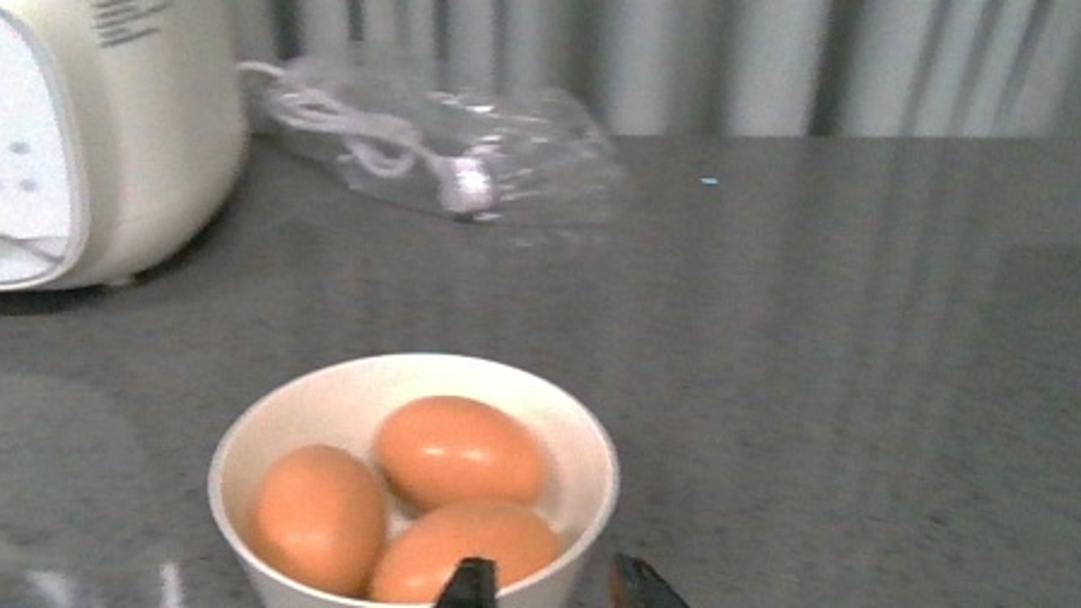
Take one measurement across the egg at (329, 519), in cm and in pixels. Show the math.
Actual size ≈ 4.1 cm
Endpoints: (256, 492), (385, 540)
Size in pixels = sqrt((385 - 256)^2 + (540 - 492)^2) = 138 px
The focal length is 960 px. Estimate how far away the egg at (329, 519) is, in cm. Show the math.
Distance from the camera = focal length * actual size / size in pixels = 960 * 4.1 / 138 = 28.5 cm
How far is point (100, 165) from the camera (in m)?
0.416
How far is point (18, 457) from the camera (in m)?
0.365
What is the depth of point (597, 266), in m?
0.504
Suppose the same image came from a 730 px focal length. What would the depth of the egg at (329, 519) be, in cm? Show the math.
Distance from the camera = focal length * actual size / size in pixels = 730 * 4.1 / 138 = 21.7 cm
